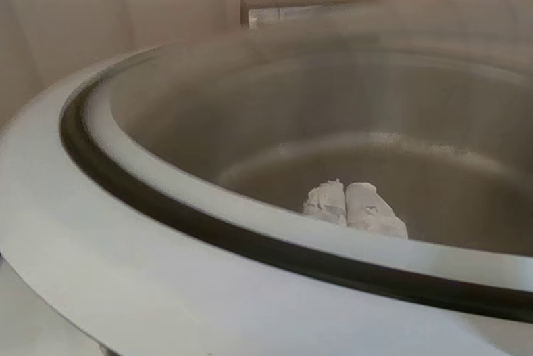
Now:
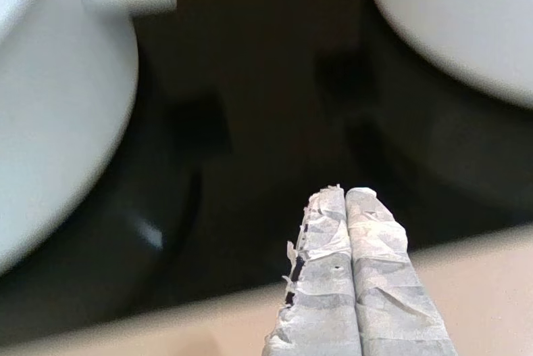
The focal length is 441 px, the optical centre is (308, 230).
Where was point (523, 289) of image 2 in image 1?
out of view
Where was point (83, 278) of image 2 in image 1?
out of view
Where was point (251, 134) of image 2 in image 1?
out of view
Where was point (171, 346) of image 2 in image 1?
out of view
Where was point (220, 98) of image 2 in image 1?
out of view
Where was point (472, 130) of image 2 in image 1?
out of view
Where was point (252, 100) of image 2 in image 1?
out of view
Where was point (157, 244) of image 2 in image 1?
out of view
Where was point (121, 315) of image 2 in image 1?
out of view
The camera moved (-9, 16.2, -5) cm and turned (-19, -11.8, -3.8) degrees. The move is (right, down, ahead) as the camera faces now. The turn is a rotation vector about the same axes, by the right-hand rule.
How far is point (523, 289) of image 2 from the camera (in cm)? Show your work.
Match in image 1: out of view, so can't triangulate
Depth ~ 23.9 cm
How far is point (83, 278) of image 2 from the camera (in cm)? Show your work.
Match in image 1: out of view, so can't triangulate
Depth ~ 25.2 cm
